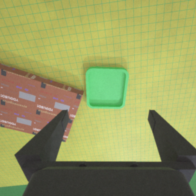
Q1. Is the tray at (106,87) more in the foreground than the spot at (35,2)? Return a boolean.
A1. False

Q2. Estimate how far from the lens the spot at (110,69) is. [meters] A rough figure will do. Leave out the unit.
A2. 0.27

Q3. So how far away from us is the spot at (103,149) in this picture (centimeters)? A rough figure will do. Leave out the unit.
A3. 41

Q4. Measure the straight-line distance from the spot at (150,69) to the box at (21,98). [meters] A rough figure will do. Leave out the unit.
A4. 0.27

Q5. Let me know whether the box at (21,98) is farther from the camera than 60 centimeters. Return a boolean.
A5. False

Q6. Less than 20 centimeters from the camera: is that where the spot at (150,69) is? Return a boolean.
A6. False

